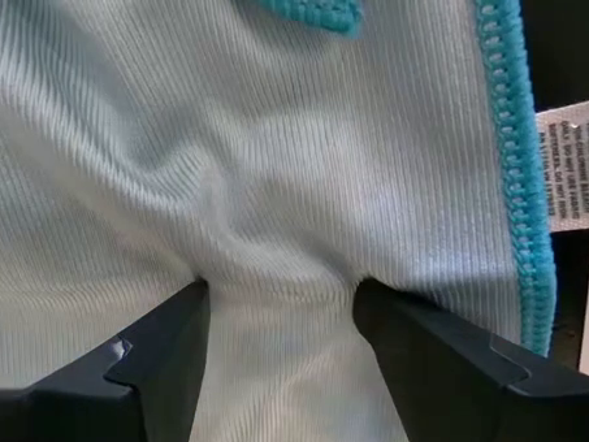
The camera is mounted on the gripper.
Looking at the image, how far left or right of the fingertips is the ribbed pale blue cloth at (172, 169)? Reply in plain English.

The side-to-side move that centers the gripper on the ribbed pale blue cloth at (172, 169) is 3.1 cm to the left.

